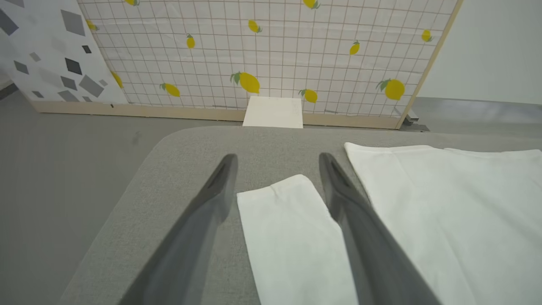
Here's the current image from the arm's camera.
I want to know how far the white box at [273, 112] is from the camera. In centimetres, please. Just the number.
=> 81.6
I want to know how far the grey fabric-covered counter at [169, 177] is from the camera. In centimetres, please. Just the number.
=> 32.9
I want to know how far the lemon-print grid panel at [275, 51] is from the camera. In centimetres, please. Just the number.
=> 76.1
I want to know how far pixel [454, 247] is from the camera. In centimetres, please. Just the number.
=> 23.3
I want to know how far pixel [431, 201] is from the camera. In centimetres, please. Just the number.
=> 27.8
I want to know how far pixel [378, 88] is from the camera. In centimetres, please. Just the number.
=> 83.7
